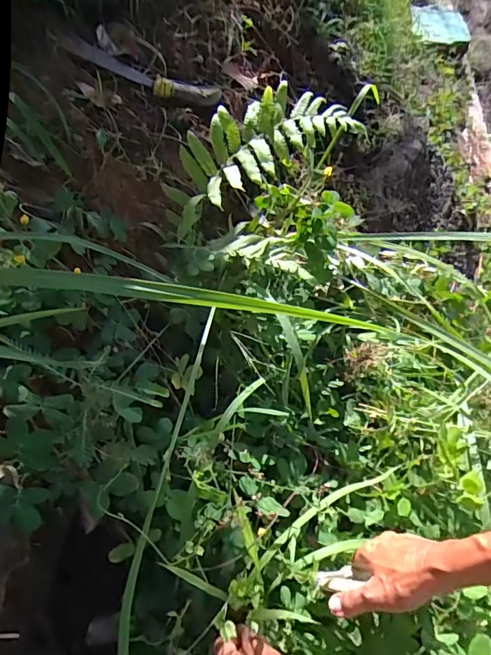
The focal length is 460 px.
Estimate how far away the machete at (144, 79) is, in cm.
76.8
